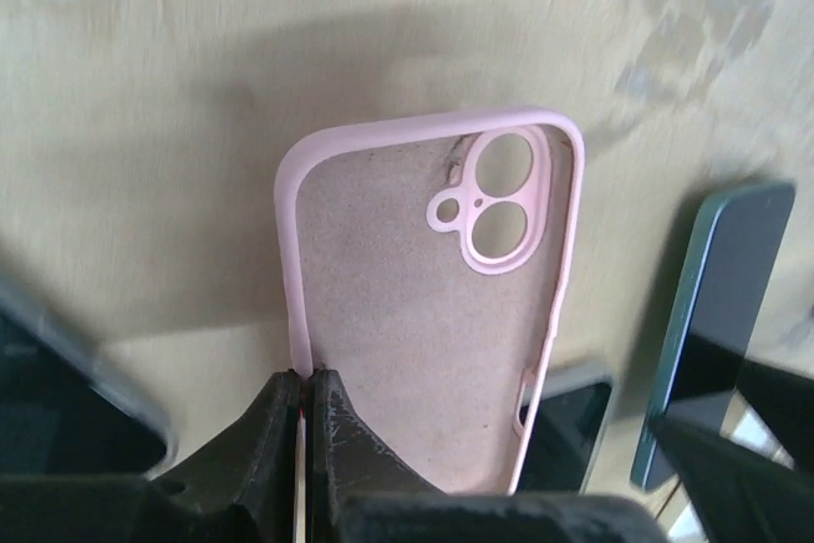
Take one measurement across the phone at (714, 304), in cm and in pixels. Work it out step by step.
Physical span: about 14.6 cm
Endpoints: (656, 487), (753, 183)
Span in pixels = sqrt((753 - 656)^2 + (487 - 183)^2) = 319 px
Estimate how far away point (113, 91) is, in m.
0.120
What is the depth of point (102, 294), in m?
0.141
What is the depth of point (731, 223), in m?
0.220
